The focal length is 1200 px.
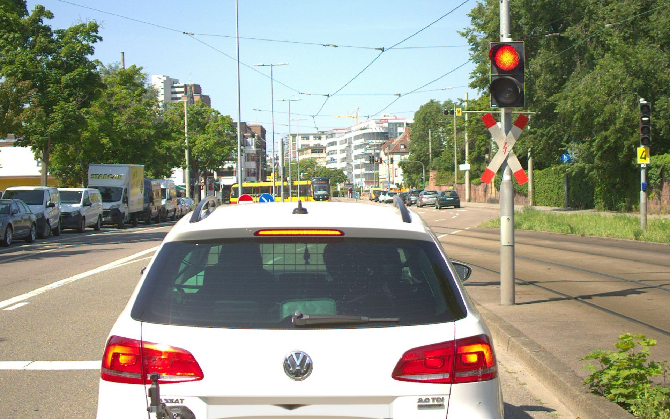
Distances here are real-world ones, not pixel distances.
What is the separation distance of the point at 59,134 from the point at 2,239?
1846cm

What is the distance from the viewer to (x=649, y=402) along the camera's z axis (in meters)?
7.14

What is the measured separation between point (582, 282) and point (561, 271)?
2299 millimetres

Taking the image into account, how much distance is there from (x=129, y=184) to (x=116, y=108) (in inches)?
281

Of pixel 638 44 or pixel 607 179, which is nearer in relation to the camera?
pixel 638 44

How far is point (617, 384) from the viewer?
25.3ft

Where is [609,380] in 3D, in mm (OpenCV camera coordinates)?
(1807, 1133, 7808)

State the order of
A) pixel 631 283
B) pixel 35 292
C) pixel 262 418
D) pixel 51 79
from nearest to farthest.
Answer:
pixel 262 418, pixel 631 283, pixel 35 292, pixel 51 79

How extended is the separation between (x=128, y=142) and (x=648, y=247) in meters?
42.3

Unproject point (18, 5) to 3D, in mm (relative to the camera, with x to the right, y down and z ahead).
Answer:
(-9104, -5750, 34638)

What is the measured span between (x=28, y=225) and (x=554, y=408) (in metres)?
32.5

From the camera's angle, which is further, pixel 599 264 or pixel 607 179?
pixel 607 179

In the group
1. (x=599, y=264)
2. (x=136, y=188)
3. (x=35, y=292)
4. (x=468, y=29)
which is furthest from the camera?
(x=468, y=29)

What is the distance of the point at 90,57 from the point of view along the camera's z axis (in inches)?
2209

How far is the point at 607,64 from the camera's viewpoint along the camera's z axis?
55.4 m

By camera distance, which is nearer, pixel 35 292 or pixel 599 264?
pixel 35 292

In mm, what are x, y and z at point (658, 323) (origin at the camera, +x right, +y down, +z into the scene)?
(3235, 1170, 11870)

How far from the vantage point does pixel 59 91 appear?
55027 mm

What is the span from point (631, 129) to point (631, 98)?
1.53m

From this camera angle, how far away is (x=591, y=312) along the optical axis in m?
13.0

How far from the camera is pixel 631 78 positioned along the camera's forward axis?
51.5 metres

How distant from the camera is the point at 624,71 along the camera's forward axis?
51780mm

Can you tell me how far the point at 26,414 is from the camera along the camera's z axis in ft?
26.7
